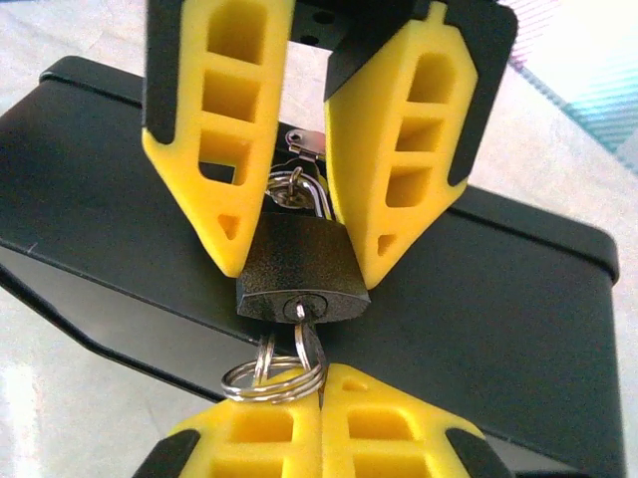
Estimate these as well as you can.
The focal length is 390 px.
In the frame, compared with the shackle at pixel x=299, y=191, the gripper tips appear lower.
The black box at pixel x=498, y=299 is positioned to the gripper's right.
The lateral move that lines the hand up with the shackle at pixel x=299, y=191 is 0.6 centimetres left.
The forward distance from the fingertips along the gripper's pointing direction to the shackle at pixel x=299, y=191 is 5.2 centimetres.
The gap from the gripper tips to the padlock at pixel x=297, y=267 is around 2.9 centimetres.
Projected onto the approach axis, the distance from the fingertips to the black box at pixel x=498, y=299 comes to 3.5 centimetres.
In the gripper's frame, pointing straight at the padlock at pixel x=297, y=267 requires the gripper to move up.
